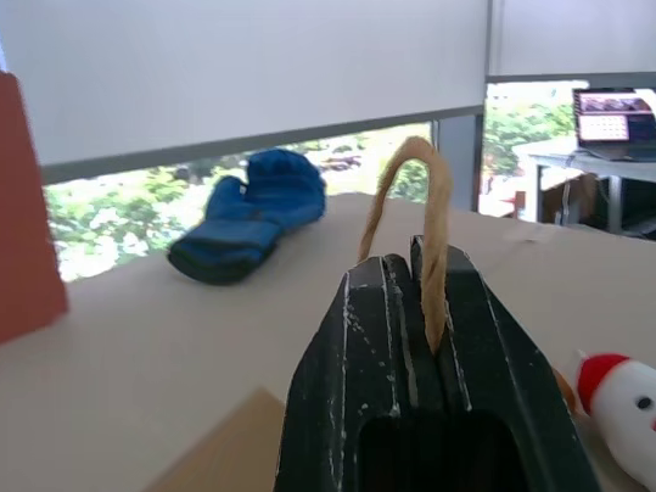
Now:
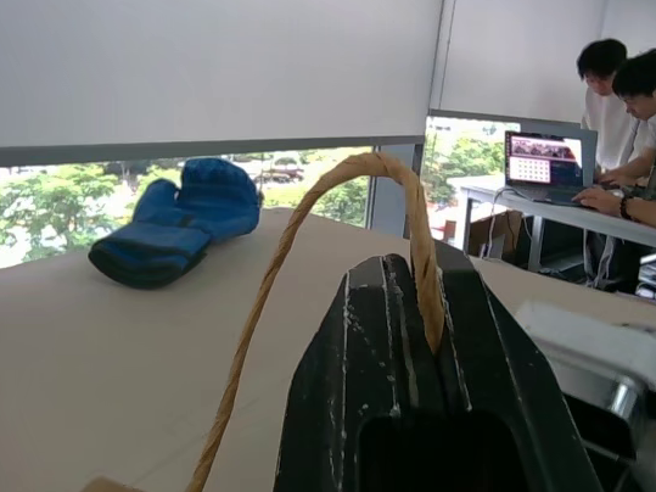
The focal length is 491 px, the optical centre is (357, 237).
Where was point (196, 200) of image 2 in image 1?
[263, 193]
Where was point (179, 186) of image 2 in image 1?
[246, 182]
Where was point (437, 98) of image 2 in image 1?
[494, 63]
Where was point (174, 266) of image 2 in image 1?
[248, 259]
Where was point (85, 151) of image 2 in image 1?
[154, 156]
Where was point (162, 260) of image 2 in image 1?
[236, 254]
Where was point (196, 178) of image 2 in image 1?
[261, 171]
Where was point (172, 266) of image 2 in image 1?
[246, 259]
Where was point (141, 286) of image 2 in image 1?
[219, 282]
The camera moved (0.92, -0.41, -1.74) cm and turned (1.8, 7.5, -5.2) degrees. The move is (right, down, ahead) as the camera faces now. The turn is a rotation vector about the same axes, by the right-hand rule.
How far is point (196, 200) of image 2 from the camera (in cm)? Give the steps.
Match in image 1: (263, 193)
Lens distortion: small
Without the rotation = (263, 193) rotated by (-1.8, -7.5, 5.2) degrees = (199, 196)
Shift in y = 196 − 200 = -4 px, too small to triangulate
Depth ≈ 70.9 cm
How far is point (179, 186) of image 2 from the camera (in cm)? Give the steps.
Match in image 1: (246, 182)
Lens distortion: small
Without the rotation = (246, 182) rotated by (-1.8, -7.5, 5.2) degrees = (182, 183)
Shift in x = 182 − 179 = 3 px, too small to triangulate
Depth ≈ 73.5 cm
